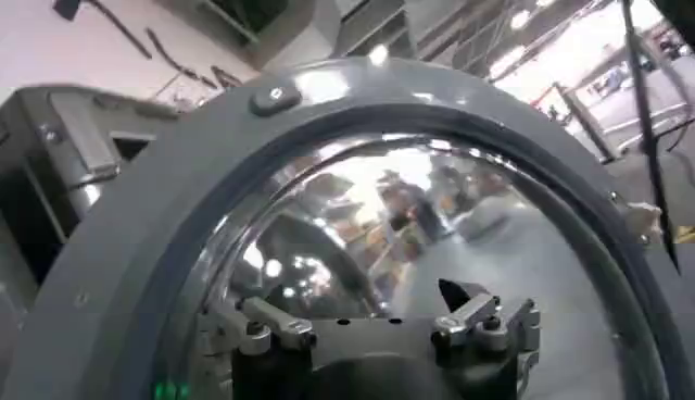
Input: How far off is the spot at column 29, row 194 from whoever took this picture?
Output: roughly 0.377 metres
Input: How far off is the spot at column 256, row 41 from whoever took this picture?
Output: roughly 4.950 metres
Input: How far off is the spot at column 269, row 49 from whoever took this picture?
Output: roughly 4.901 metres
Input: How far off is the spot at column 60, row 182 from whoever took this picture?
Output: roughly 0.371 metres
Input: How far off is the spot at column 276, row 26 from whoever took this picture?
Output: roughly 4.929 metres
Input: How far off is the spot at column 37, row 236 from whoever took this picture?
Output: roughly 0.374 metres
